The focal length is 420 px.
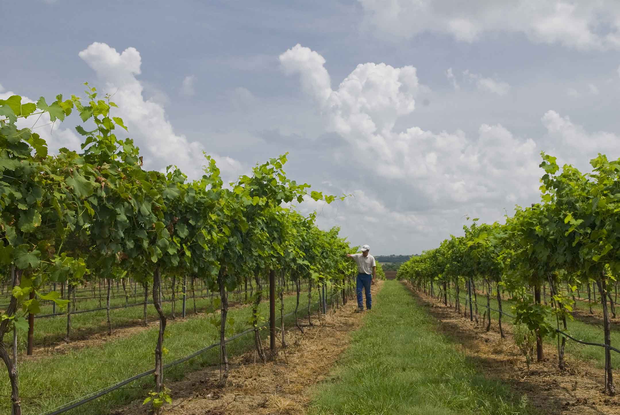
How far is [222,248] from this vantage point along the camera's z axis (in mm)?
5250

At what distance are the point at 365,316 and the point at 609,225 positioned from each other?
10460 millimetres

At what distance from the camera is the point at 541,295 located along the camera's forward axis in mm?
29469

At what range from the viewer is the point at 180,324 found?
1251 cm

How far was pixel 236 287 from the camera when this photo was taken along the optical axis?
20.5 feet

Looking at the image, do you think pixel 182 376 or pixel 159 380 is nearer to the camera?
pixel 159 380

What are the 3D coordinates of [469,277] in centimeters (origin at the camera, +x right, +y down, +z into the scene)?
(485, 212, 1288)

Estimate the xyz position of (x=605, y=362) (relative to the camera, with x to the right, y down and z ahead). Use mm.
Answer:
(4095, 2150, 5867)

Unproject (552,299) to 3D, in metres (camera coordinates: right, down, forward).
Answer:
(4.02, 1.53, 7.01)

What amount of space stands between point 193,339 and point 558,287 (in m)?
7.36

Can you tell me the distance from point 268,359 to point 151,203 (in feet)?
16.0

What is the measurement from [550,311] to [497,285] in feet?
11.9

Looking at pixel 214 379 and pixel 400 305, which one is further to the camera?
pixel 400 305

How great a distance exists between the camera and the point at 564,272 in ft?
22.6

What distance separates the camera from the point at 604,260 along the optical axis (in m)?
4.20

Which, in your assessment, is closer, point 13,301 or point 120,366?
point 13,301

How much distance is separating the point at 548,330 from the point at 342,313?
10.9 m

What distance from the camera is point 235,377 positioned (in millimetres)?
6379

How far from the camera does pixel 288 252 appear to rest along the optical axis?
7.75 metres

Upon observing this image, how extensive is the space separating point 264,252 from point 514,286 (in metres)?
3.88

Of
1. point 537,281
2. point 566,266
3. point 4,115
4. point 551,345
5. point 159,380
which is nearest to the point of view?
point 4,115

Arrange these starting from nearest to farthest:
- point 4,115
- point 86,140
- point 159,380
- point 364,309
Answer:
1. point 4,115
2. point 86,140
3. point 159,380
4. point 364,309

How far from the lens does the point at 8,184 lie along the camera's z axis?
2.15 m
